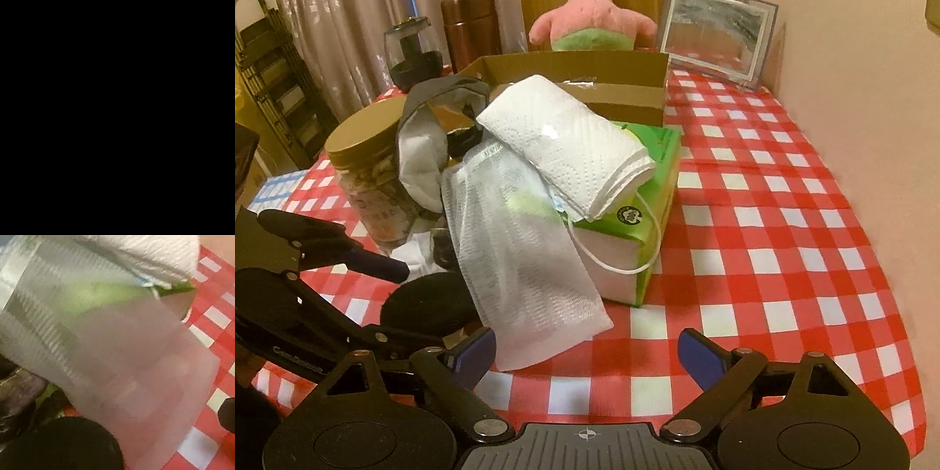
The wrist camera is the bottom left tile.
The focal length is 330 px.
Compare the depth of the surface at (61, 326) and the surface at (214, 241); which is closer to the camera? the surface at (61, 326)
checking depth order, the surface at (41, 245) or the surface at (192, 250) nearer the camera? the surface at (41, 245)
Tell me the distance from the viewpoint to the surface at (108, 321). Answer in mm. Say it as you would aloud. one hundred seventy-five millimetres
